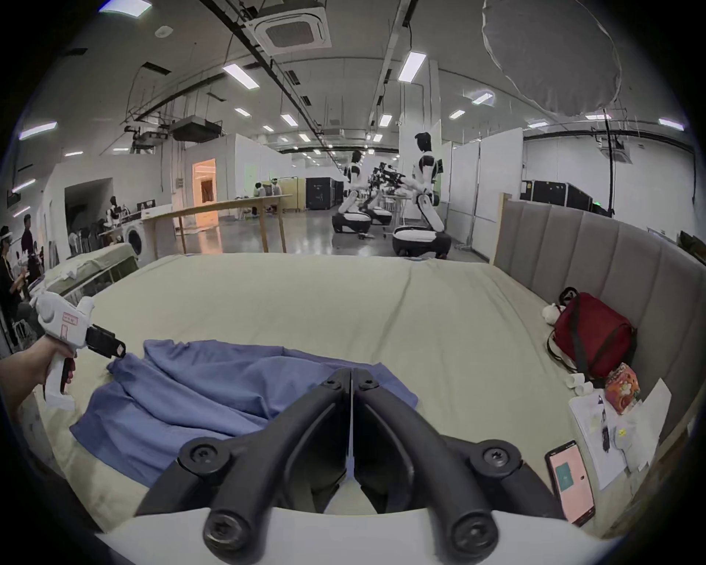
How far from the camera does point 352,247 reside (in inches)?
117.17

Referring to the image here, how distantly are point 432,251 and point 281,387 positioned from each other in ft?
7.56

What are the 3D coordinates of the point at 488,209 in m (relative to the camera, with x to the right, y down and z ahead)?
(1.870, -1.015, 2.372)

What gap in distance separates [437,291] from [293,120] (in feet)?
26.26

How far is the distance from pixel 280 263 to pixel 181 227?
2568 millimetres

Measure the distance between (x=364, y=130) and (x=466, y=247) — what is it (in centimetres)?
693.5

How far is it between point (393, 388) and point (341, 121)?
9.27 metres

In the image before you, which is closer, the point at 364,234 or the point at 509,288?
the point at 509,288

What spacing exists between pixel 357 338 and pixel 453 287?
0.43 meters

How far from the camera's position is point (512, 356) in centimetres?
34.5

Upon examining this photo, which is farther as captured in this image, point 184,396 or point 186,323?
point 186,323

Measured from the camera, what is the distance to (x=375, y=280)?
0.72 meters

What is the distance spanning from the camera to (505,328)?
43.9 centimetres

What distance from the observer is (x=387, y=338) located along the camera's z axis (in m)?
0.42

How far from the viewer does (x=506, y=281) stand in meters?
0.72

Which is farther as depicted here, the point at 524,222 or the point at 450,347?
the point at 524,222

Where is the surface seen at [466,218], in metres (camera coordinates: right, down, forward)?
(1.870, -1.062, 3.036)

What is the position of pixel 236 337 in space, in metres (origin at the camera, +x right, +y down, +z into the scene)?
(-0.254, 0.119, 0.399)

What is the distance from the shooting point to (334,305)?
1.806 ft

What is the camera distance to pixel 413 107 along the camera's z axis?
13.994ft

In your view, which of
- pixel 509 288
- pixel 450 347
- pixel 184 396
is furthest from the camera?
pixel 509 288

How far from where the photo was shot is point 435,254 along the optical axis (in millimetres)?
2313

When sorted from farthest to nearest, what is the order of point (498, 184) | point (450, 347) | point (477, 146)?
point (477, 146)
point (498, 184)
point (450, 347)
